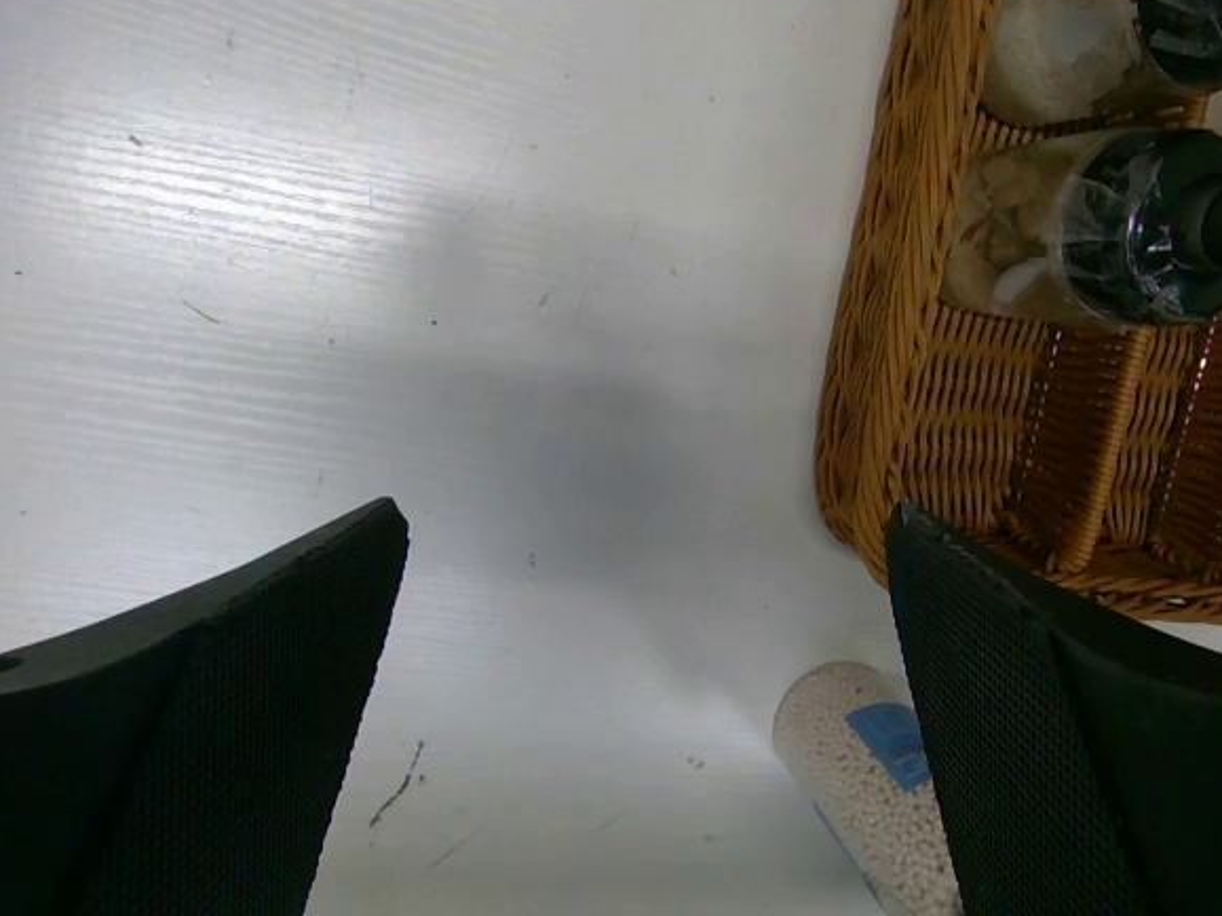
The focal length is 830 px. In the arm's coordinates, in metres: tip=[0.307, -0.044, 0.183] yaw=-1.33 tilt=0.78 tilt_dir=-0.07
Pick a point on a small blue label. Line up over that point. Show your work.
Small blue label: at (887, 727)
Spot straight below the gripper: (526, 393)
Offset right in the picture: about 0.132 m
Offset up in the picture: about -0.129 m
Picture right, in the arm's axes = (cos(yaw), sin(yaw)) = (cos(-1.33), sin(-1.33)) = (0.238, -0.971)
Picture up, in the arm's axes = (-sin(yaw), cos(yaw)) = (0.971, 0.238)
Move = offset right * picture right + offset up * picture up = 0.132 * (0.238, -0.971) + (-0.129) * (0.971, 0.238) = (-0.094, -0.159) m
New position = tip + move = (0.307, -0.044) + (-0.094, -0.159) = (0.213, -0.203) m
Distance to move = sqrt((-0.094)^2 + (-0.159)^2) = 0.185 m
Lined up before the move (within 0.02 m)? 0.185 >= 0.02, so no
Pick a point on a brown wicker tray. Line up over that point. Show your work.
Brown wicker tray: at (1159, 471)
Spot straight below the gripper: (526, 393)
Offset right in the picture: about 0.296 m
Offset up in the picture: about -0.044 m
Picture right, in the arm's axes = (cos(yaw), sin(yaw)) = (cos(-1.33), sin(-1.33)) = (0.238, -0.971)
Picture up, in the arm's axes = (-sin(yaw), cos(yaw)) = (0.971, 0.238)
Move = offset right * picture right + offset up * picture up = 0.296 * (0.238, -0.971) + (-0.044) * (0.971, 0.238) = (0.028, -0.298) m
New position = tip + move = (0.307, -0.044) + (0.028, -0.298) = (0.335, -0.342) m
Distance to move = sqrt(0.028^2 + (-0.298)^2) = 0.299 m
Lined up before the move (within 0.02 m)? 0.299 >= 0.02, so no
